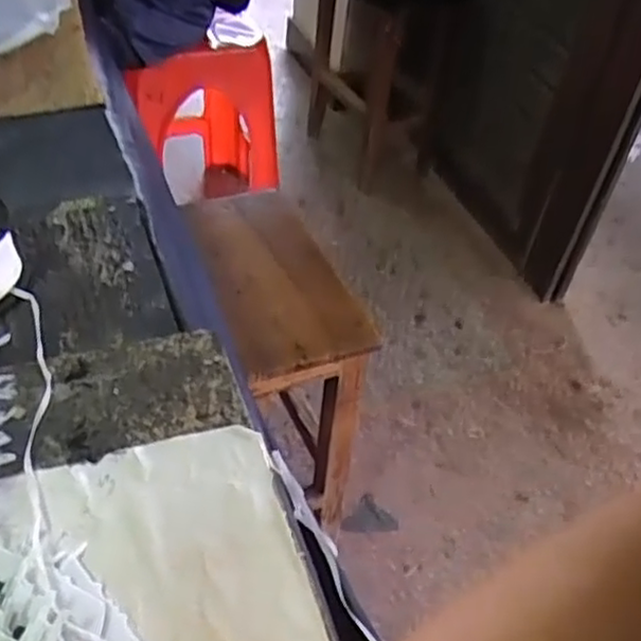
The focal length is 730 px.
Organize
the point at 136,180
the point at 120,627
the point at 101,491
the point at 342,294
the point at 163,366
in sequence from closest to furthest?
1. the point at 120,627
2. the point at 101,491
3. the point at 163,366
4. the point at 136,180
5. the point at 342,294

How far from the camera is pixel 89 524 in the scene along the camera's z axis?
15.53 inches

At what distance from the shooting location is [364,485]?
1295mm

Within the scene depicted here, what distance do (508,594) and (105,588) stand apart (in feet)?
0.658

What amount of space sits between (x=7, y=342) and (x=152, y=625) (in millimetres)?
238

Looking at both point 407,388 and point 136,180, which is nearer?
point 136,180

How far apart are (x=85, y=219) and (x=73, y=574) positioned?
0.330 m

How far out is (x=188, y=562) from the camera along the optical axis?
38.5cm

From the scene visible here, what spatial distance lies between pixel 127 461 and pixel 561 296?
1.473m

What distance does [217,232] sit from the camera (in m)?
0.994

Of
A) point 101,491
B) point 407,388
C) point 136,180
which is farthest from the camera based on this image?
point 407,388

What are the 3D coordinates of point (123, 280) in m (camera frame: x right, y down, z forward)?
(-0.150, -0.029, 0.553)

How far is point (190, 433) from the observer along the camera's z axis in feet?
1.454

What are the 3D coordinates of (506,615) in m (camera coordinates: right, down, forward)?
(0.080, 0.126, 0.303)

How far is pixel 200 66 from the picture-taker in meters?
1.485

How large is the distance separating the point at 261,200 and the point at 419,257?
751 mm

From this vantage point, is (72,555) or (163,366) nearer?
(72,555)

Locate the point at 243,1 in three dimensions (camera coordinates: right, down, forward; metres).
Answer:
(-0.156, -0.628, 1.504)

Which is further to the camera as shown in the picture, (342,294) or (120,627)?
(342,294)

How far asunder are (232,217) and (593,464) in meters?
0.862

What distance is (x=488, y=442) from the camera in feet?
4.572

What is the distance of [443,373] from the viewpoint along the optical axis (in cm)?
159.9

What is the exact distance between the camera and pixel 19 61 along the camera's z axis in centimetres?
81.7
